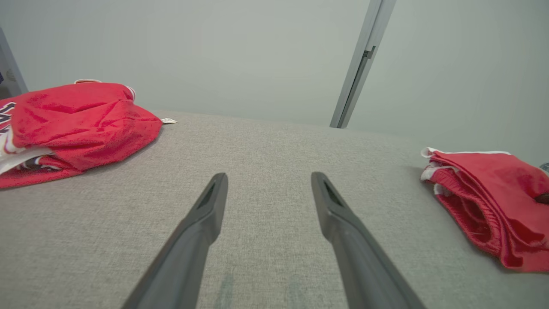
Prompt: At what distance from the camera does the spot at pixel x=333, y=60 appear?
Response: 0.610 m

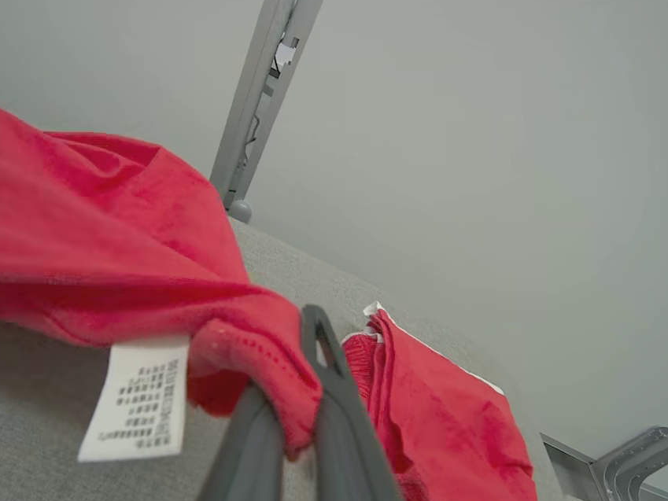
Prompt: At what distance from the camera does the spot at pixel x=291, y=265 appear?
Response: 0.365 m

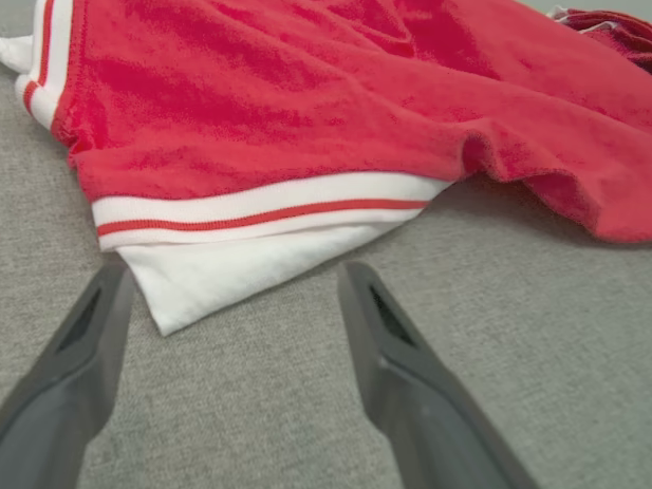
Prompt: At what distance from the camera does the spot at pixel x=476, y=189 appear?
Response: 0.255 m

